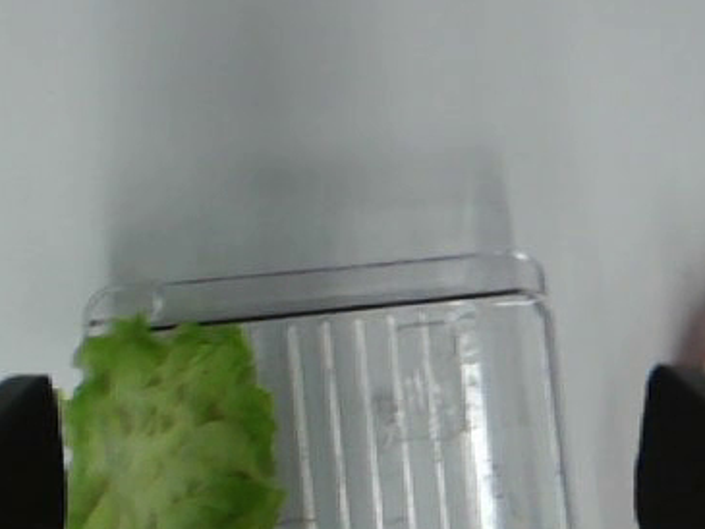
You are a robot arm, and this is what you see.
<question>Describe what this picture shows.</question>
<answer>A clear plastic tray with raised ridges sits on a pale surface with a ruffled green lettuce-like item at its left side, and dark gripper fingers show at the left and right edges.</answer>
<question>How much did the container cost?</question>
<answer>I can't tell from the photo.</answer>
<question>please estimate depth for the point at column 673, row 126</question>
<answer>Around 34.6 cm.</answer>
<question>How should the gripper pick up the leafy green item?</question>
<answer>Grip it gently from its sides so the ruffled leaves aren't crushed or torn.</answer>
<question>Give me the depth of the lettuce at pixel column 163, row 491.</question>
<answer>Around 29.1 cm.</answer>
